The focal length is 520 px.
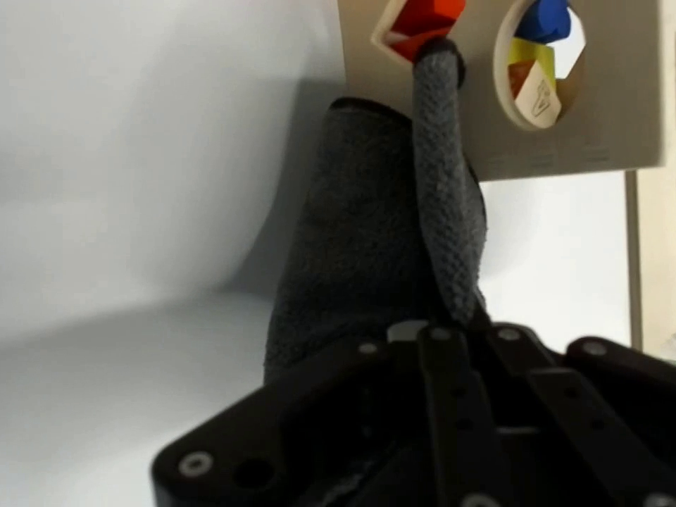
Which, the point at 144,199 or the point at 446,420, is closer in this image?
the point at 446,420

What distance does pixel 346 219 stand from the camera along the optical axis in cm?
17.8

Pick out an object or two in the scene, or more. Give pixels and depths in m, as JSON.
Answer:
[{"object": "wooden box", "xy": [612, 92], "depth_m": 0.167}, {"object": "towel", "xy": [351, 232], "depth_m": 0.175}]

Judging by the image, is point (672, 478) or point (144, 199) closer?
point (672, 478)

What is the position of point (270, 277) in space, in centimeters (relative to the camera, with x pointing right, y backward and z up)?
(-3.0, -23.1, -1.1)

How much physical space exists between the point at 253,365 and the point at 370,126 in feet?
0.376

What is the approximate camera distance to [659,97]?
15.7cm

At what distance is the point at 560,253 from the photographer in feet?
1.321

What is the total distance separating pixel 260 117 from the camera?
22.4cm

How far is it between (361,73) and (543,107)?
87 mm

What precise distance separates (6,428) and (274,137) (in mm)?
146

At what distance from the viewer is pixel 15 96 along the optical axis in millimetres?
167

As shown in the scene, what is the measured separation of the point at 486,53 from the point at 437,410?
0.157 metres

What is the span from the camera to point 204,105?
20.7cm

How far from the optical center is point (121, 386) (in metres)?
0.192

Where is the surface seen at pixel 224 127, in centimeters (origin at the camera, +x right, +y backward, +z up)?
(-4.7, -21.3, 5.2)

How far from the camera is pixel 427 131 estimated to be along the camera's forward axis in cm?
16.5

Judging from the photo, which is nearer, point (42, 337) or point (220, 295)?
point (42, 337)
